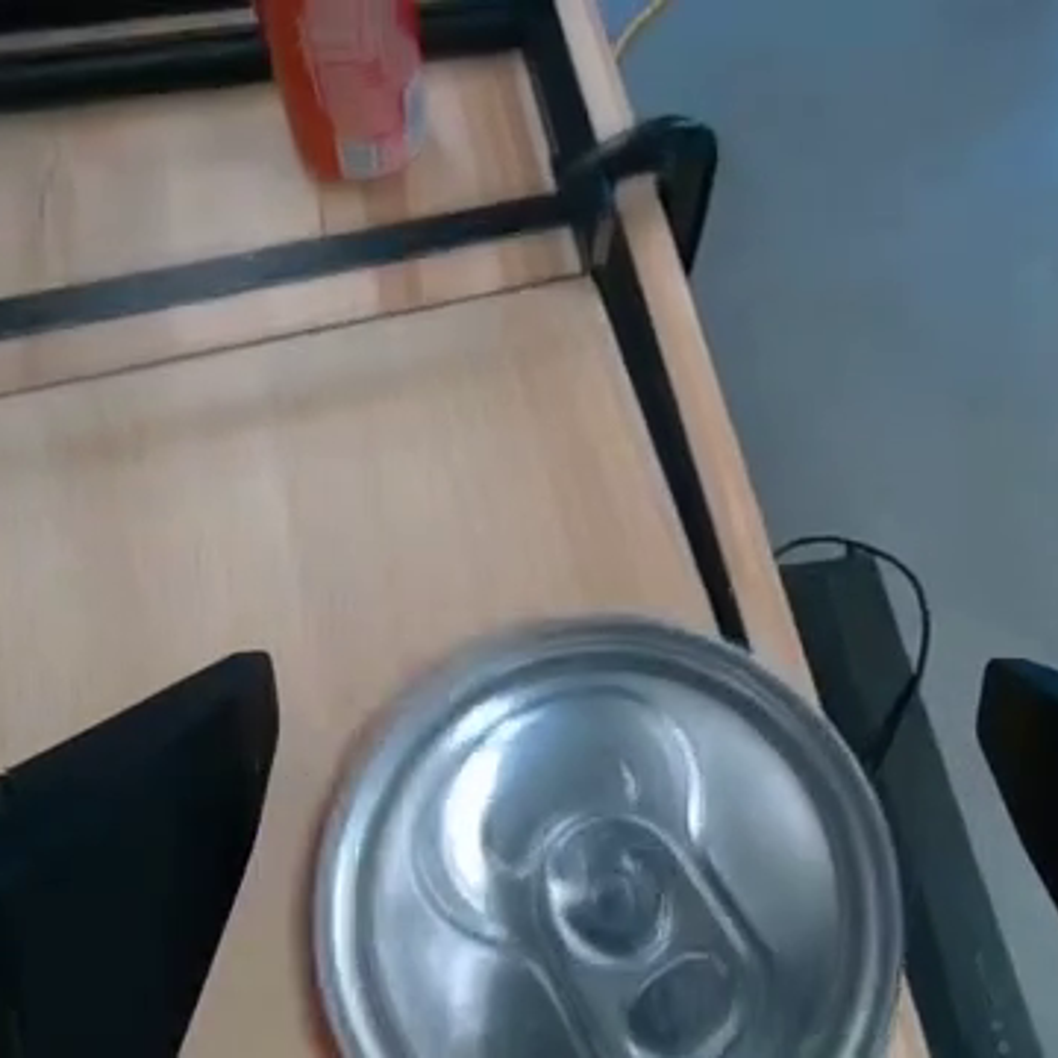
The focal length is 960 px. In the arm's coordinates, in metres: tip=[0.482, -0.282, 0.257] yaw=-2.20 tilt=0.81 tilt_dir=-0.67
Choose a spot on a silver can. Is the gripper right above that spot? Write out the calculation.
Silver can: at (606, 877)
Where the gripper would land: (584, 829)
Error right in the image ≈ 0.004 m
Error up in the image ≈ -0.009 m
Image right, in the arm's axes = (cos(yaw), sin(yaw)) = (cos(-2.20), sin(-2.20)) = (-0.589, -0.808)
Image up, in the arm's axes = (-sin(yaw), cos(yaw)) = (0.808, -0.589)
Move = error right × image right + error up × image up = 0.004 × (-0.589, -0.808) + (-0.009) × (0.808, -0.589) = (-0.010, 0.002) m
New position = tip + move = (0.482, -0.282) + (-0.010, 0.002) = (0.472, -0.280) m
Distance to move = √((-0.010)² + 0.002²) = 0.010 m
Lined up (within 0.02 m)? 0.010 < 0.02, so yes
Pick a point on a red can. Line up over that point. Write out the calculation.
Red can: at (345, 42)
Where the gripper would land: (584, 829)
Error right in the image ≈ -0.091 m
Error up in the image ≈ 0.309 m
Image right, in the arm's axes = (cos(yaw), sin(yaw)) = (cos(-2.20), sin(-2.20)) = (-0.589, -0.808)
Image up, in the arm's axes = (-sin(yaw), cos(yaw)) = (0.808, -0.589)
Move = error right × image right + error up × image up = -0.091 × (-0.589, -0.808) + 0.309 × (0.808, -0.589) = (0.303, -0.108) m
New position = tip + move = (0.482, -0.282) + (0.303, -0.108) = (0.785, -0.390) m
Distance to move = √(0.303² + (-0.108)²) = 0.322 m
Lined up before the move (within 0.02 m)? 0.322 ≥ 0.02, so no
